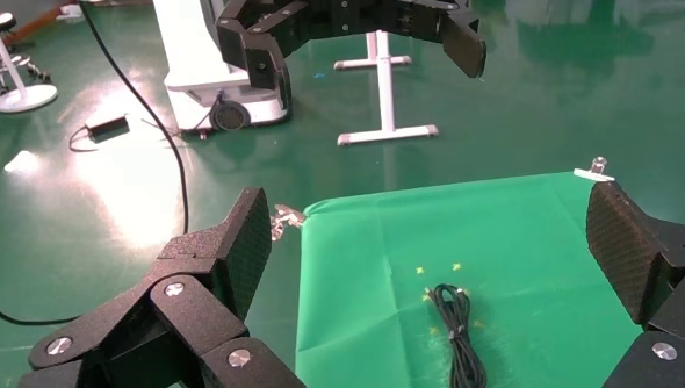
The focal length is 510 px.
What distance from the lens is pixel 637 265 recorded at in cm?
11.3

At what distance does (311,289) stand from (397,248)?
16.2 cm

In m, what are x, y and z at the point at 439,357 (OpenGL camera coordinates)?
(0.130, -0.217, -0.674)

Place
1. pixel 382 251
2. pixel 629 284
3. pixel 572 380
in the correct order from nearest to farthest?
pixel 629 284 < pixel 572 380 < pixel 382 251

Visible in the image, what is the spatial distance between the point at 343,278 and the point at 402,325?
13.4 cm

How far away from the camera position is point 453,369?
65.1 centimetres

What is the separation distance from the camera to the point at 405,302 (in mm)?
758

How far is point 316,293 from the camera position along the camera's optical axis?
79.2 cm

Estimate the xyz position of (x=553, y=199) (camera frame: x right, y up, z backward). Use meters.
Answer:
(0.398, -0.010, -0.919)

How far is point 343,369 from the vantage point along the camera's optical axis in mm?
677

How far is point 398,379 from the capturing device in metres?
0.656

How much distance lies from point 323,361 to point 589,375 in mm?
344

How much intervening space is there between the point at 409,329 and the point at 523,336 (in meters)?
0.158

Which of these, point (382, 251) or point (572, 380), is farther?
point (382, 251)

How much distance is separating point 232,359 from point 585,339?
700mm

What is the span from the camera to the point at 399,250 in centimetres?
84.9

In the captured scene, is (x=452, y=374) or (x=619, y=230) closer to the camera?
(x=619, y=230)

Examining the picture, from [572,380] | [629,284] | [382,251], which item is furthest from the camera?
[382,251]

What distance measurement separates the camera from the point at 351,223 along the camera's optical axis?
91.8 centimetres

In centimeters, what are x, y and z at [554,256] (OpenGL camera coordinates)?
(34.7, -10.2, -80.0)

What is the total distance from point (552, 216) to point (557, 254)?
102 millimetres

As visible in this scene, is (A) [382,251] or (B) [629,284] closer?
(B) [629,284]

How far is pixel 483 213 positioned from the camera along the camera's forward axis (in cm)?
90.7
